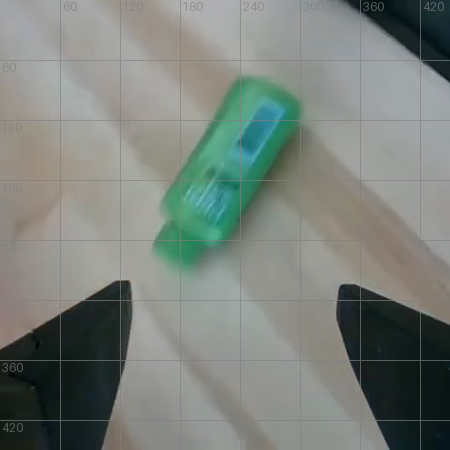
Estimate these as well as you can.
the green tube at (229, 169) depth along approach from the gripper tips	9.7 centimeters
